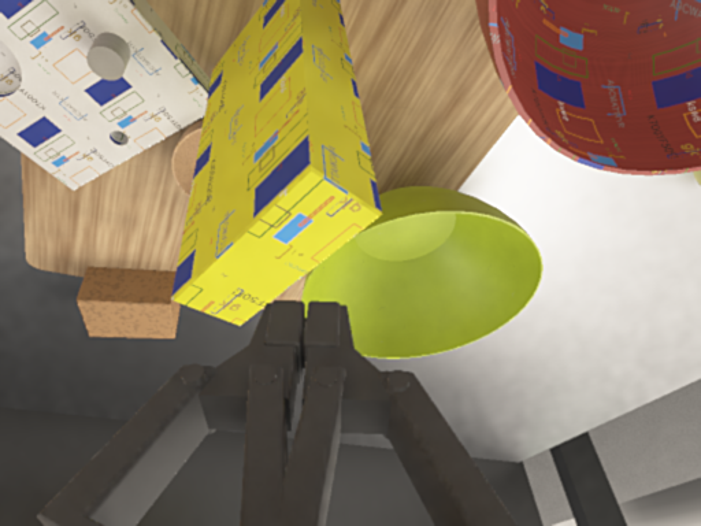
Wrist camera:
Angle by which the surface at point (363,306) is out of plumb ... 33 degrees
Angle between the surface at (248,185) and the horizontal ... 90 degrees
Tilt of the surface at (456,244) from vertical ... 43 degrees
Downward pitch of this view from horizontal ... 40 degrees
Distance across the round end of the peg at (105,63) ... 1.6 cm
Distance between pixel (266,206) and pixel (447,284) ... 27.0 cm
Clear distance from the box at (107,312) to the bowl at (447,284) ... 11.0 cm
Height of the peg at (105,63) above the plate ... 1.4 cm
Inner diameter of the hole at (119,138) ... 1.0 cm
